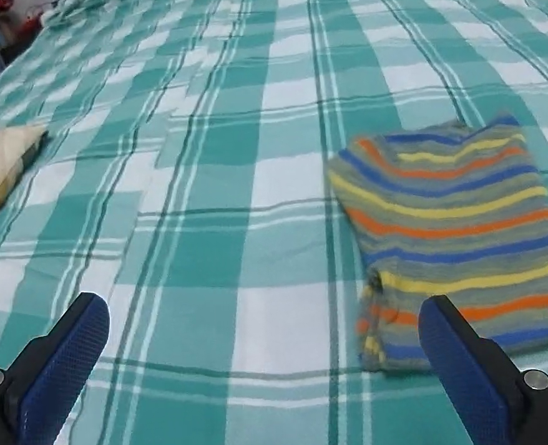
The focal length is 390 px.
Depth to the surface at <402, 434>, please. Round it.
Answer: Around 22 cm
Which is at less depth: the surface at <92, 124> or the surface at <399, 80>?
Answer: The surface at <399, 80>
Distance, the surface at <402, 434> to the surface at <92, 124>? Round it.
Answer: Around 61 cm
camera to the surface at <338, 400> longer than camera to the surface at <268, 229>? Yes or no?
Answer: No
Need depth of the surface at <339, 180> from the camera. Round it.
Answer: Around 38 cm
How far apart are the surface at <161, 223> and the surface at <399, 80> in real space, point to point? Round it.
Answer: Around 36 cm
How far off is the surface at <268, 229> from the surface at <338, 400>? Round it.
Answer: Around 17 cm
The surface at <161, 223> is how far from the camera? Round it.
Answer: Around 39 cm
